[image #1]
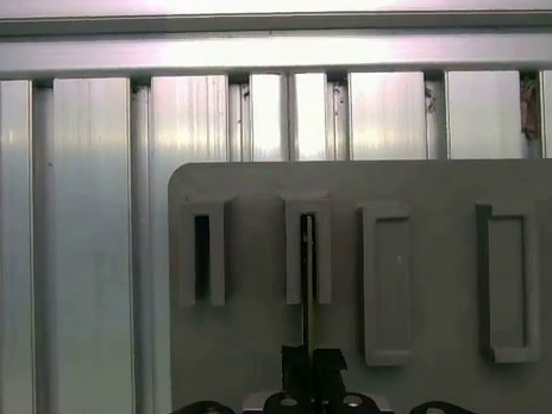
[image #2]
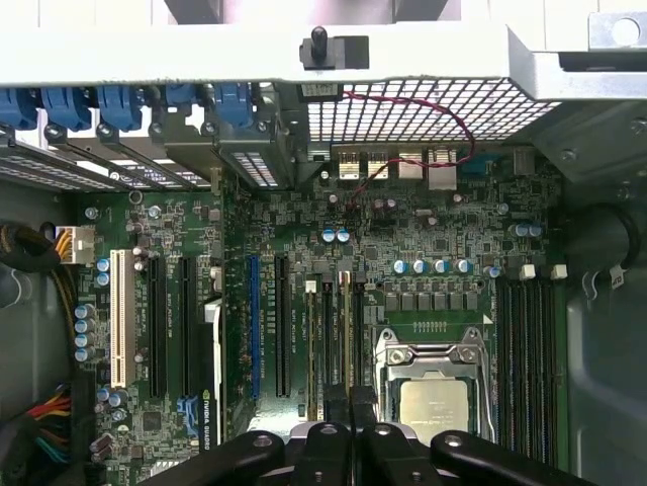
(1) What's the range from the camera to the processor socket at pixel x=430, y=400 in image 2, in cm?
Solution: Around 25.4 centimeters
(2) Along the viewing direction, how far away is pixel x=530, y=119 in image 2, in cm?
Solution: Around 19.5 centimeters
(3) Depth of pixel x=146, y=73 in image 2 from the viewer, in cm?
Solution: Around 11.2 centimeters
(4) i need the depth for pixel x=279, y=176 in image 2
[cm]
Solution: Around 22.3 centimeters
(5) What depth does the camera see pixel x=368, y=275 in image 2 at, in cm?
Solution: Around 26.3 centimeters
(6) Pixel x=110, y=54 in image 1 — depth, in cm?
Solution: Around 18.8 centimeters
